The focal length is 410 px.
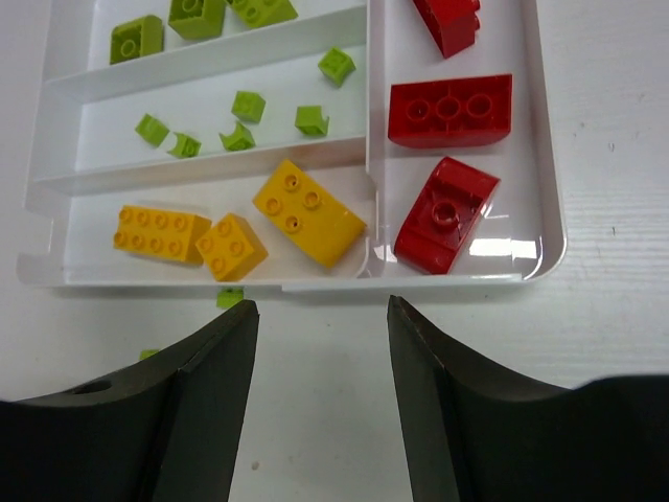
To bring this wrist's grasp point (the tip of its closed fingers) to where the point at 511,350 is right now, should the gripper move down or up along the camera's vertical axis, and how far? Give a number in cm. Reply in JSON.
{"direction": "down", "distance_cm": 3.2}

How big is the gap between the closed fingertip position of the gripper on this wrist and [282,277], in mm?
115

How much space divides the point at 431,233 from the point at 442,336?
0.12 m

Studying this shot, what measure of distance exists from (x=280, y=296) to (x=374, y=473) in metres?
0.12

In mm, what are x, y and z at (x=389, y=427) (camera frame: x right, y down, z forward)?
(30, 97, 230)

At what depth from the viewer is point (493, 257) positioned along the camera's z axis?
223 millimetres

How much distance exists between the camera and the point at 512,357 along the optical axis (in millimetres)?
215

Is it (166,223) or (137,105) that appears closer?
(166,223)

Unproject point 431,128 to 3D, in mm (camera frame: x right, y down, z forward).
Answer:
(52, -69, 227)

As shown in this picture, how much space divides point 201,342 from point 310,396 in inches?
6.30

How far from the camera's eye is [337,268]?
0.25m

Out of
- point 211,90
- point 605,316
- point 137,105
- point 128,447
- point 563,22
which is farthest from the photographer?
point 137,105

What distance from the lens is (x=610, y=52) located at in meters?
0.22

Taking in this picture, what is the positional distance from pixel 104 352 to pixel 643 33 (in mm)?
394

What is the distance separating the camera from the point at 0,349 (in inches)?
13.26

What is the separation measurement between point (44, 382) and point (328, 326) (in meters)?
0.24

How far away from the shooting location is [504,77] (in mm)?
212

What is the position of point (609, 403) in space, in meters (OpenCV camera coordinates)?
(0.022, 0.012, 0.033)

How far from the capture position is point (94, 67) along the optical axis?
347 mm

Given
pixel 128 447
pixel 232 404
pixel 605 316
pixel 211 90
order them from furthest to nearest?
pixel 211 90, pixel 605 316, pixel 232 404, pixel 128 447

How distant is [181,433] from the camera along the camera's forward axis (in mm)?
76

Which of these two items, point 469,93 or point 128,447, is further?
point 469,93

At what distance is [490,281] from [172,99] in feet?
0.87

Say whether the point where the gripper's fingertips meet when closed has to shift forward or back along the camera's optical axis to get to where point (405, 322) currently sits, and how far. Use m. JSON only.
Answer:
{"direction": "back", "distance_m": 0.033}

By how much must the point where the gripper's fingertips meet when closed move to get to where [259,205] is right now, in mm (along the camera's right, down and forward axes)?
(-37, -46, 79)

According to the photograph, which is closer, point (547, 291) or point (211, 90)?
point (547, 291)

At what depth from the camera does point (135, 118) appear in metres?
0.32
